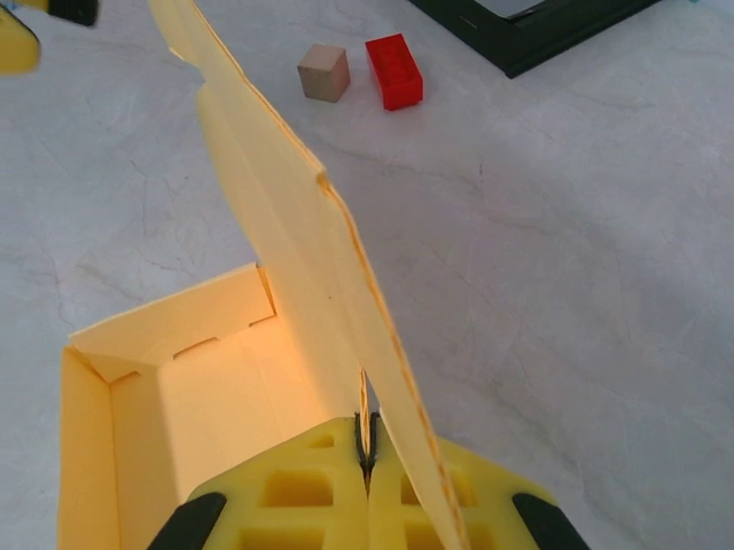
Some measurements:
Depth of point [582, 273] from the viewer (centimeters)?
26.9
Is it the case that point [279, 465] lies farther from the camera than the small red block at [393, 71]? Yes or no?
no
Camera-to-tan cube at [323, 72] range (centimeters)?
35.0
